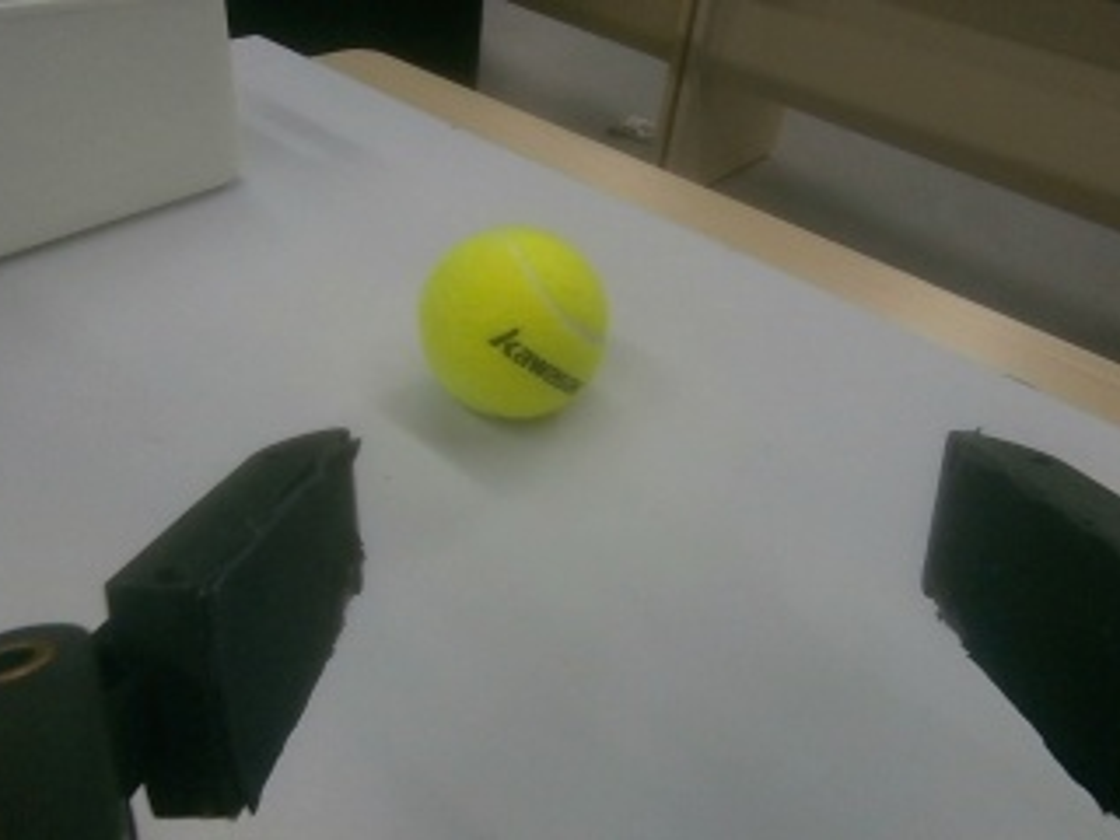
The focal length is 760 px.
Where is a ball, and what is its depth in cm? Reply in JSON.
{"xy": [516, 323], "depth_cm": 24.7}
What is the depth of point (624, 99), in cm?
238.2
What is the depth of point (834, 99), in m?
1.586
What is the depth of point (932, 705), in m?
0.221
